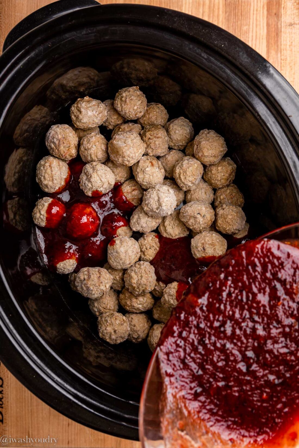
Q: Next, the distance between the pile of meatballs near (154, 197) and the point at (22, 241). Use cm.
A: Looks like 10.7 cm.
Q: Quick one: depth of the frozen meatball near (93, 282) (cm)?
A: That's 44.1 cm.
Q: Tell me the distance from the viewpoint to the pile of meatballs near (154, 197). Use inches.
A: About 17.2 in.
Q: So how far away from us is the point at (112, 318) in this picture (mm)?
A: Depth: 444 mm.
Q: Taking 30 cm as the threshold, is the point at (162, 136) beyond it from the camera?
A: Yes.
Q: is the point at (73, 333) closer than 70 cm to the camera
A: Yes.
